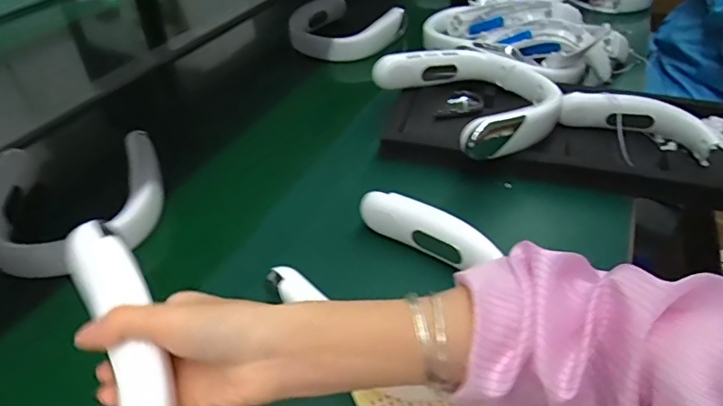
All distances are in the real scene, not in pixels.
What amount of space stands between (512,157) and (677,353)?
0.379 meters

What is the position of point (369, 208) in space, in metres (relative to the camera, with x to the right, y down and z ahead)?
(0.008, 0.006, 0.544)

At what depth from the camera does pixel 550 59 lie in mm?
796

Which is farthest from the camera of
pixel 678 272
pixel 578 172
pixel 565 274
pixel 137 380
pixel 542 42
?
pixel 678 272

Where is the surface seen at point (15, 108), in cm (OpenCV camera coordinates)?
(-100.2, -27.3, 151.3)

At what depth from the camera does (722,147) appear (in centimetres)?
69.9

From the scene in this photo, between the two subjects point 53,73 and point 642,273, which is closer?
point 642,273

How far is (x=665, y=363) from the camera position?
262mm

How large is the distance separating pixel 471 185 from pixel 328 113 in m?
0.362

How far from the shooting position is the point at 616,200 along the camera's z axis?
2.007 feet

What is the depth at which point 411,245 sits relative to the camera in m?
0.531

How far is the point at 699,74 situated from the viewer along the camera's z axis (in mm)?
1105

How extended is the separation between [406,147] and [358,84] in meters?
0.254

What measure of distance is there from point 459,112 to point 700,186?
313 millimetres

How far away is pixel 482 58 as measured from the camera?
29.06 inches

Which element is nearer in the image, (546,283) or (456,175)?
(546,283)

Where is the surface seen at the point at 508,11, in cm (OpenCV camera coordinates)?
(25.5, -33.2, 88.0)

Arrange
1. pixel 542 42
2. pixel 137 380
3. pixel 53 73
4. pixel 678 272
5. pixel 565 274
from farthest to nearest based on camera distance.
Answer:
pixel 53 73 > pixel 678 272 > pixel 542 42 > pixel 565 274 > pixel 137 380

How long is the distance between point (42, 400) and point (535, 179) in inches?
22.31

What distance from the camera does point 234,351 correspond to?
0.270 metres

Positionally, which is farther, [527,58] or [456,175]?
[527,58]

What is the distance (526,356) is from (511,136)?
0.397 m

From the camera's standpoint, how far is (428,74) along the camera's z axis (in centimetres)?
74.7
